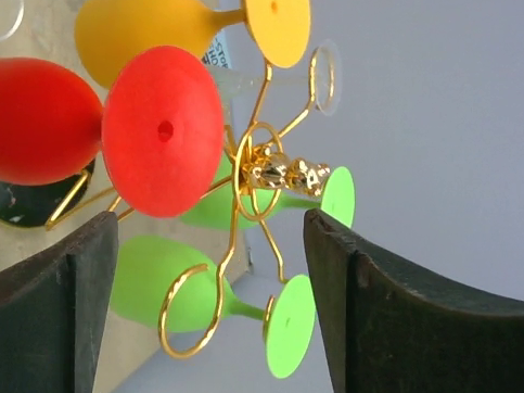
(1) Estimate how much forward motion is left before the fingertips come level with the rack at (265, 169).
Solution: 94 mm.
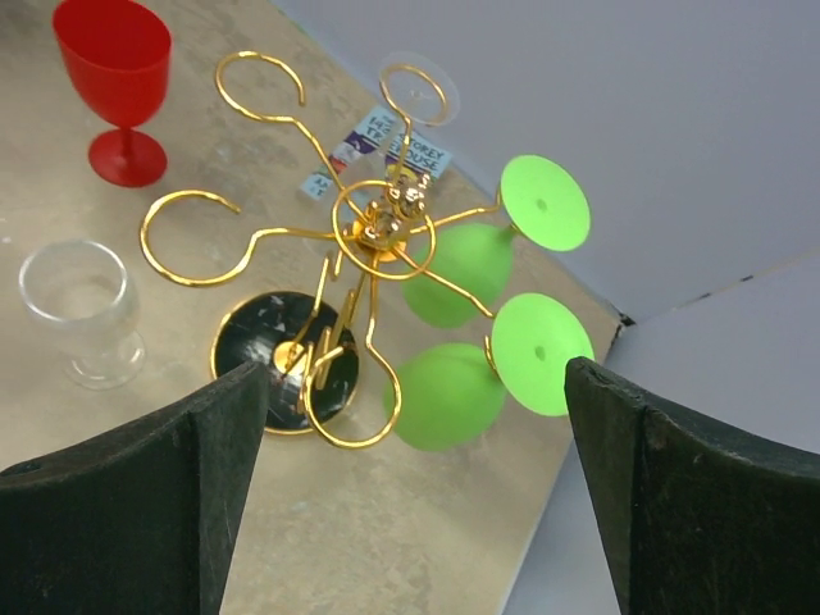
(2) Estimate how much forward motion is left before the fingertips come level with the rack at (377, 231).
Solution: 134 mm.
